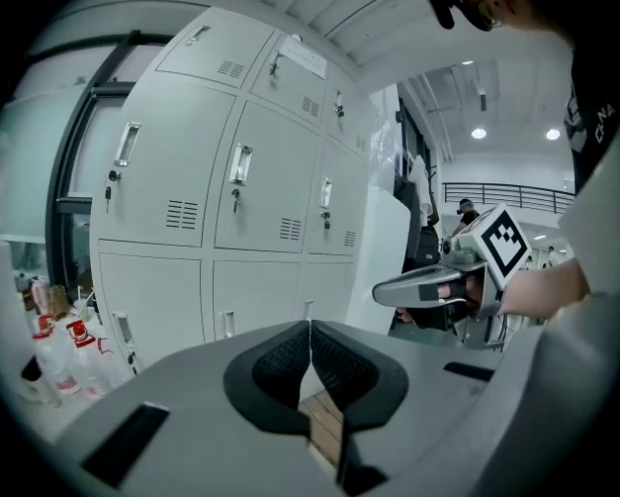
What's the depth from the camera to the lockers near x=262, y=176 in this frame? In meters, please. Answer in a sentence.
The lockers near x=262, y=176 has a depth from the camera of 0.387 m.
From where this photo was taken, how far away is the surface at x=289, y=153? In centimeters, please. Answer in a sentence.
The camera is separated from the surface at x=289, y=153 by 42.2 cm.
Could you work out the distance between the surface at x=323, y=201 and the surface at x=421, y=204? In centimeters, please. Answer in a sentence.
The surface at x=421, y=204 lies at a distance from the surface at x=323, y=201 of about 117.0 cm.
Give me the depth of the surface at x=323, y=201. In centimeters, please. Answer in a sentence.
The z-distance from the camera to the surface at x=323, y=201 is 53.1 cm.
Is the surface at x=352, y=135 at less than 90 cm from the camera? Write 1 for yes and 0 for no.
1
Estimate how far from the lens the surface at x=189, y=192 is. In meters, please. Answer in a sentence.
The distance between the lens and the surface at x=189, y=192 is 0.287 m.
